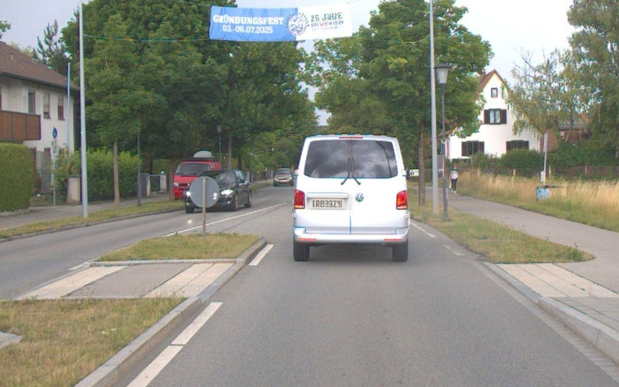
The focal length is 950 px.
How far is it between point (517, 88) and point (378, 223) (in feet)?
220

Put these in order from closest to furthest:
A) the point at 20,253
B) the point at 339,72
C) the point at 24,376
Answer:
the point at 24,376 < the point at 20,253 < the point at 339,72

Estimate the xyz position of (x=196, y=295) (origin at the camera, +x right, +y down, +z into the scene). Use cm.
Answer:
(-132, 114, 1137)

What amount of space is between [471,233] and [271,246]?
17.0 ft

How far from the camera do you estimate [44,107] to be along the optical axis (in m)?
50.4

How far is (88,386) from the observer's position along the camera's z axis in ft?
20.7

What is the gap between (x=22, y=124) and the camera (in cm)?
4502

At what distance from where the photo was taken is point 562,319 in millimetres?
9541

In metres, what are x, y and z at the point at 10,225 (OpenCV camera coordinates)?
(-8.36, 0.85, 27.28)

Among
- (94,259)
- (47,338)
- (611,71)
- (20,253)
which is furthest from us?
(611,71)

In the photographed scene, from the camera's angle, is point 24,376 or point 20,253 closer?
point 24,376

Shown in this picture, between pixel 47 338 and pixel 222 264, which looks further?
pixel 222 264

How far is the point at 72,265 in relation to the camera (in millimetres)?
15737

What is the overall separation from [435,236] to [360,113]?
27917mm

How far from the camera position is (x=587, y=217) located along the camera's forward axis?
88.4 feet

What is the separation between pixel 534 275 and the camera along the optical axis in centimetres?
1322

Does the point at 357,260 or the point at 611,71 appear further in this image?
the point at 611,71

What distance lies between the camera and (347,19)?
97.3 feet

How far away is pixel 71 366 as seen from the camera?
23.0 ft

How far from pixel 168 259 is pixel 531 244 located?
25.2 ft

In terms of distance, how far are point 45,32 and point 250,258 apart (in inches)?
1905

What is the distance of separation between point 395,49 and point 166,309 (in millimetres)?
23790

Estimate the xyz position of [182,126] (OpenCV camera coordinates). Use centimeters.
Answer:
(-502, -251, 3786)
